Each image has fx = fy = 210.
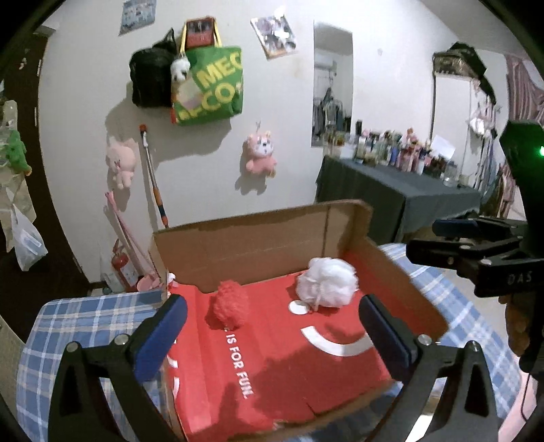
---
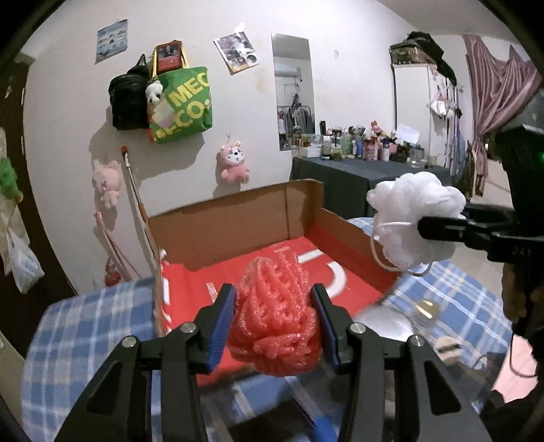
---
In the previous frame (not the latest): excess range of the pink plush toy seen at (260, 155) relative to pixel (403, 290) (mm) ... 746
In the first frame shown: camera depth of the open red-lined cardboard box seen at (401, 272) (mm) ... 284
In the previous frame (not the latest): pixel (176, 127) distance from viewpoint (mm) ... 895
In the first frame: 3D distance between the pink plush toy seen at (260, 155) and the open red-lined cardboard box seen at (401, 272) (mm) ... 923
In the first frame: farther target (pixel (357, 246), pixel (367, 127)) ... pixel (367, 127)
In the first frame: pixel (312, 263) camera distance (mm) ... 339
